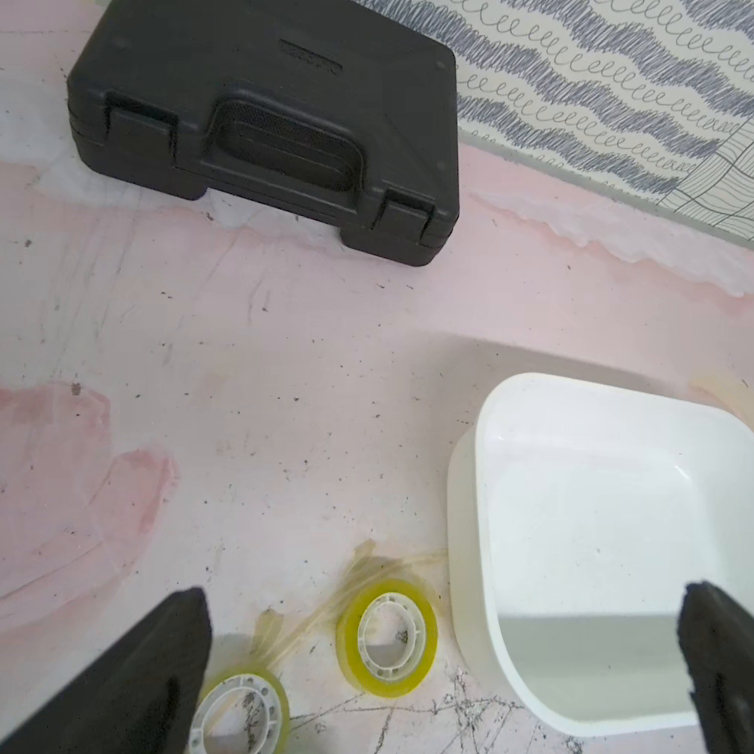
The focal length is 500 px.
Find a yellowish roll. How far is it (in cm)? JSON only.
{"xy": [386, 632], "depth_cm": 26.3}
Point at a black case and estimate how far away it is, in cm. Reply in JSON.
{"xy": [242, 86], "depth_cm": 30.7}
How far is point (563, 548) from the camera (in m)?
0.324
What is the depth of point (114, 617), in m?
0.220
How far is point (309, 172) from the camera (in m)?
0.328
